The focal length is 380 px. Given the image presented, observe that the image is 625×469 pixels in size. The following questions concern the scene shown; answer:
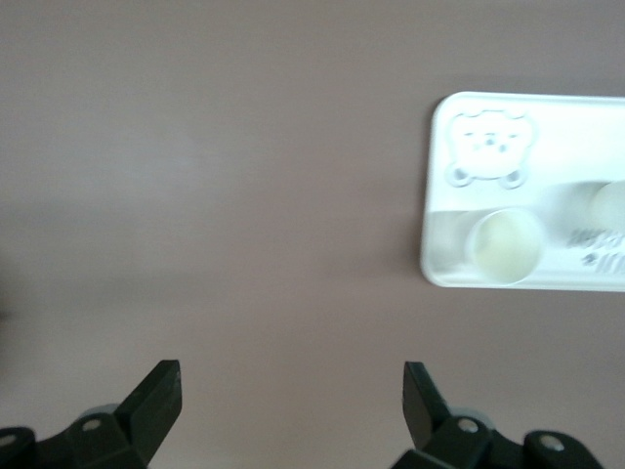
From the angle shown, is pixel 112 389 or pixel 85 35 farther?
pixel 112 389

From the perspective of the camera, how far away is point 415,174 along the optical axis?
1.442ft

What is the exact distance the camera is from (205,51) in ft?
1.358

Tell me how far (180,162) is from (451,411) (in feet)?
1.312

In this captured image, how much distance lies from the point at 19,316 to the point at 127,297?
5.41 inches

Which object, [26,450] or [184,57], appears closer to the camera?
[26,450]

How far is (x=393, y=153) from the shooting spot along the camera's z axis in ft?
1.428

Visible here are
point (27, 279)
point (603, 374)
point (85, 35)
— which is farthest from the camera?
point (603, 374)

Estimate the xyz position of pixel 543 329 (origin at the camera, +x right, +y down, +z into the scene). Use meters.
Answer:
(0.287, 0.115, 0.473)

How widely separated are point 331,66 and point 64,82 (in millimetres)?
297

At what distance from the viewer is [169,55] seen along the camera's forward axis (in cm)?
41.4

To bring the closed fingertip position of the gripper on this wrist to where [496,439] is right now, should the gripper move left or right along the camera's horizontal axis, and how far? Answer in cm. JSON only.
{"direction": "right", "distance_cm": 6.0}

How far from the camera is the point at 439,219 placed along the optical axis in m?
0.444

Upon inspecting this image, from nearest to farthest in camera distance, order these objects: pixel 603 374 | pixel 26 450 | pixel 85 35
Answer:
pixel 26 450, pixel 85 35, pixel 603 374

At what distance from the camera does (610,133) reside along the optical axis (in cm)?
43.2

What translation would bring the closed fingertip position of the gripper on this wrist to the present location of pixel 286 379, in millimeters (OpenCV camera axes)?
(-26, 116, 315)

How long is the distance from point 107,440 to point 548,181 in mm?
489

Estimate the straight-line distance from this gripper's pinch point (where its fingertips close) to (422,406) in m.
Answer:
0.063

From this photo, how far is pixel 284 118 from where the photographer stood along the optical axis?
42.7 cm

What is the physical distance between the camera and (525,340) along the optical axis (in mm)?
475

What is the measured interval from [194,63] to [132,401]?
39.3 cm

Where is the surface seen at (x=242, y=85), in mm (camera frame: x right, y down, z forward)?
(-81, -171, 421)

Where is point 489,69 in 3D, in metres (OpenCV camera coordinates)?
(0.195, -0.189, 0.421)

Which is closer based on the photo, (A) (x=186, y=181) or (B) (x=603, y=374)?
(A) (x=186, y=181)

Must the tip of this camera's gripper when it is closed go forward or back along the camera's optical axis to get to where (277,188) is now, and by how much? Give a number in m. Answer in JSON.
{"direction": "forward", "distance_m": 0.276}

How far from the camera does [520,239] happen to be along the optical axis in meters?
0.441

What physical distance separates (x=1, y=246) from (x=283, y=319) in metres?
0.348
